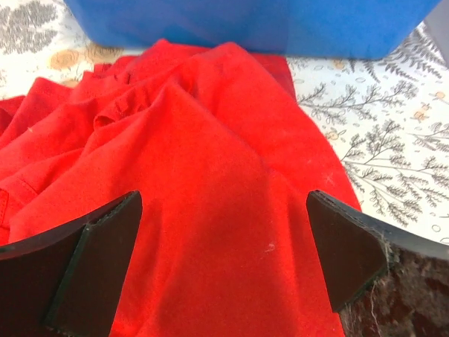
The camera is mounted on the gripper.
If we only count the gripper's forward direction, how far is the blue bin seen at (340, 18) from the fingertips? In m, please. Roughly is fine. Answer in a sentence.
The forward distance from the fingertips along the gripper's pointing direction to the blue bin seen at (340, 18) is 0.18 m.

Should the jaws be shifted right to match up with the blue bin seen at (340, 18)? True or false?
true

